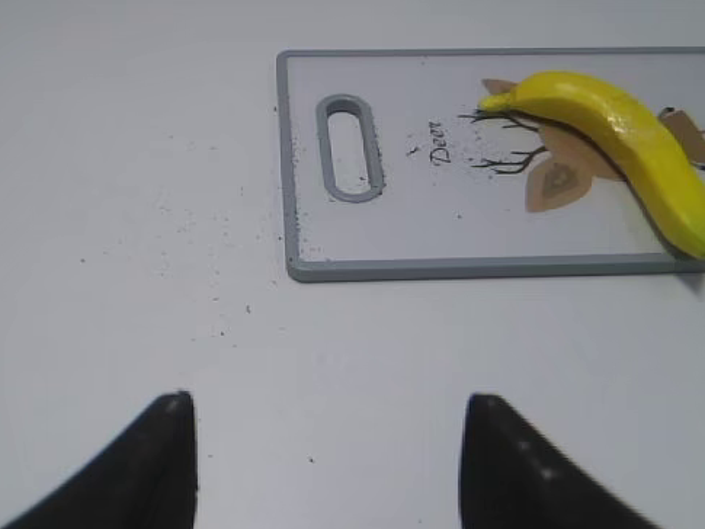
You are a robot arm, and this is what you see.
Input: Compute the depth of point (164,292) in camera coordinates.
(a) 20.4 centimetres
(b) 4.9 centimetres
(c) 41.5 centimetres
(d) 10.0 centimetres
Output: c
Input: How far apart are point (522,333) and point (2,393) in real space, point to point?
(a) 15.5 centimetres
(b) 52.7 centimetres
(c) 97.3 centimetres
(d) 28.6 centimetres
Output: d
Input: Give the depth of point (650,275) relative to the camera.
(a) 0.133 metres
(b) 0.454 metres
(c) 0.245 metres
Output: b
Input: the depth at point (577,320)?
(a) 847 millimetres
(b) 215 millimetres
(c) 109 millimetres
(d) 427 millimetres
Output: d
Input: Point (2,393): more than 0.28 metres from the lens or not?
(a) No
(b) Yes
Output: b
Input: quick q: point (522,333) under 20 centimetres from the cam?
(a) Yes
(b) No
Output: b
